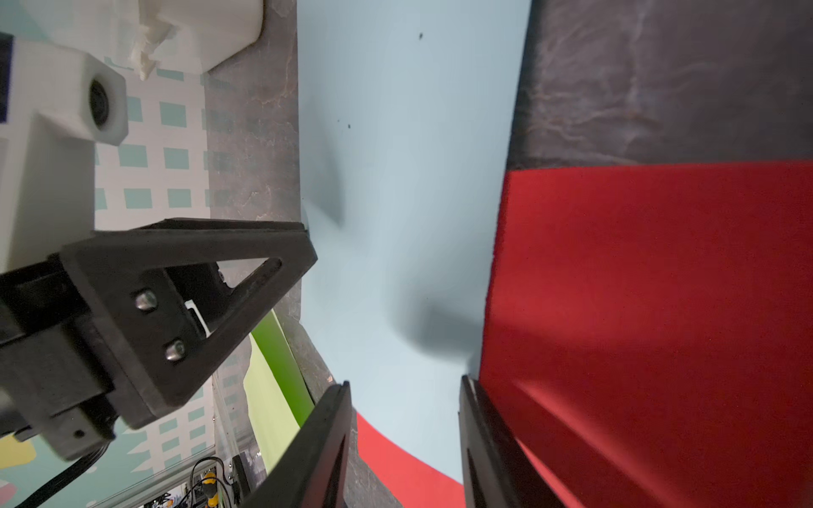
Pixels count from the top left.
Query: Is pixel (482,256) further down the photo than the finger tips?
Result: No.
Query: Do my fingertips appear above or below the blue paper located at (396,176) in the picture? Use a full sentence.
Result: In the picture, the fingertips are below the blue paper located at (396,176).
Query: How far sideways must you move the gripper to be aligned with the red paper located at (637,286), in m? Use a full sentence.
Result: Seen from the wrist camera, the red paper located at (637,286) is offset from the fingertips by 0.054m to the right.
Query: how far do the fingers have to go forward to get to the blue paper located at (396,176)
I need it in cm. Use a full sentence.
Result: The blue paper located at (396,176) lies ahead of the gripper tips, along the gripper axis, by 5.3cm.
